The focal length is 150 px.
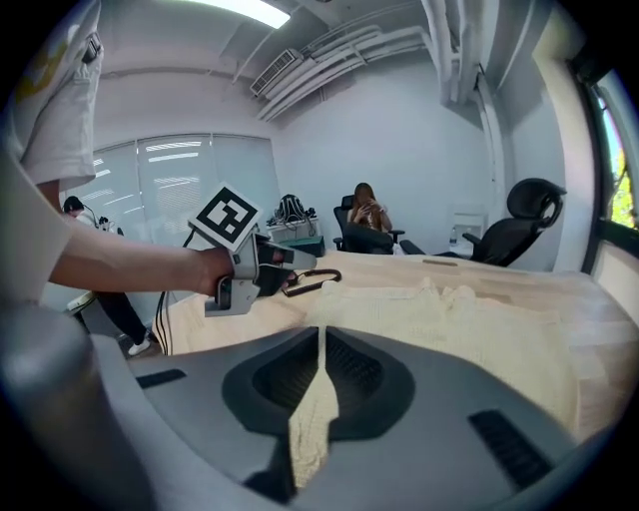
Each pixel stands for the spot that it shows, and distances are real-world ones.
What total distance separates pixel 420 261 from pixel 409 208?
4.436 feet

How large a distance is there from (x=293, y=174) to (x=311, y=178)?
381 mm

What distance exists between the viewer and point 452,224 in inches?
50.01

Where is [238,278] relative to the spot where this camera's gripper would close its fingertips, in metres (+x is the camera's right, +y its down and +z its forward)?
(-0.098, -0.018, 0.073)

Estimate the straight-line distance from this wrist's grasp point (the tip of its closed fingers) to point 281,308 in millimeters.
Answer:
270

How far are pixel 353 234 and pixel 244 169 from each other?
2060 mm

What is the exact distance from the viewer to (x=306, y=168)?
2.12 meters

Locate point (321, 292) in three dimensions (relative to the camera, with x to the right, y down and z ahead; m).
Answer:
(0.007, 0.107, 0.384)

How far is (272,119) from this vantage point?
6.792 feet

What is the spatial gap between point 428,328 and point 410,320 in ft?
0.11

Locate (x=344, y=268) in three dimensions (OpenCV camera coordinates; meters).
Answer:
(0.088, 0.058, 0.506)

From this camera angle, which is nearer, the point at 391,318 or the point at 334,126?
the point at 391,318

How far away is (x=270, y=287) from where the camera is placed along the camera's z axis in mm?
239

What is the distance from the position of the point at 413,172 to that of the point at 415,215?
1.560 feet

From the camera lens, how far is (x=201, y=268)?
0.16 metres

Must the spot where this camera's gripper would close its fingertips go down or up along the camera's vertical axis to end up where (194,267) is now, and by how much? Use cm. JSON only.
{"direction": "up", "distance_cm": 3.3}

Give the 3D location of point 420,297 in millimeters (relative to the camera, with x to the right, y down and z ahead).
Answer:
(205, 92, 262)

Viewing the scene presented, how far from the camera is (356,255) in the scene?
0.60 meters

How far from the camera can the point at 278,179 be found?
248.2cm

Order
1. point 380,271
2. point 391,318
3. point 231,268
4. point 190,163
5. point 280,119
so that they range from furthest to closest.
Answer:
1. point 280,119
2. point 190,163
3. point 380,271
4. point 391,318
5. point 231,268

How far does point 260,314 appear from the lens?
33.4 centimetres

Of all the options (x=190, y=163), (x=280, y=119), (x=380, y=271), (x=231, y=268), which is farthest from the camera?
(x=280, y=119)

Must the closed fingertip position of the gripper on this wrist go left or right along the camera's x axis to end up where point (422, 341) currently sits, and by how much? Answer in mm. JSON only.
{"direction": "right", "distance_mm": 160}

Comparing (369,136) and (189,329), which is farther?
(369,136)

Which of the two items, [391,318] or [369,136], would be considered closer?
[391,318]

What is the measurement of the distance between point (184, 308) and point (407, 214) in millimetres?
1954

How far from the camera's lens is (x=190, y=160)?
4.739 feet
